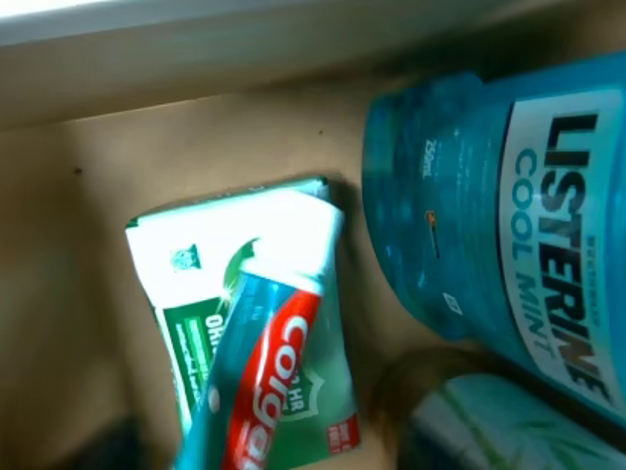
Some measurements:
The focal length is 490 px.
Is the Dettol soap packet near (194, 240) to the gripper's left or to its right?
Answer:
left
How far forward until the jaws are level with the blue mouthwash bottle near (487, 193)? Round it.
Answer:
approximately 2cm
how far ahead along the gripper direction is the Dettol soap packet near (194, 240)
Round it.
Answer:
approximately 5cm
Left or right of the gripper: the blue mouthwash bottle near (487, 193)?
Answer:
right
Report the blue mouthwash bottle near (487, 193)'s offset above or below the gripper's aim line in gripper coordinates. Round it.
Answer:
up 4cm
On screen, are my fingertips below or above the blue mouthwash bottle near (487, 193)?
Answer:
below
